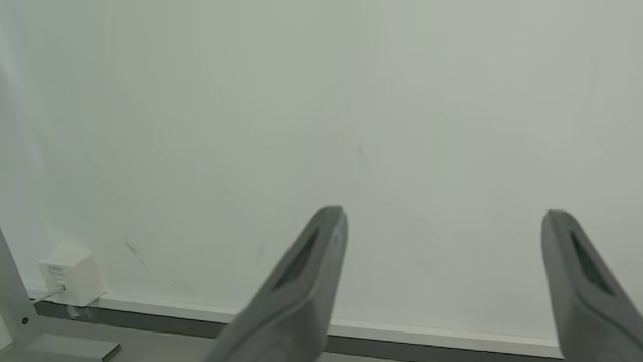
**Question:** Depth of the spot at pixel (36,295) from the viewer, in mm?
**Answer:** That's 1093mm.

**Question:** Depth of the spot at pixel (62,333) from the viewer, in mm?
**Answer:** That's 1097mm.

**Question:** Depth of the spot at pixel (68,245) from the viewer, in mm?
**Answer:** That's 1079mm.

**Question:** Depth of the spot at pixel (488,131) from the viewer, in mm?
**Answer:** That's 630mm.

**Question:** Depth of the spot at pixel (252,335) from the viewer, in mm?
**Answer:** That's 80mm.

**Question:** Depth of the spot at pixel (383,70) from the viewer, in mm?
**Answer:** That's 666mm.

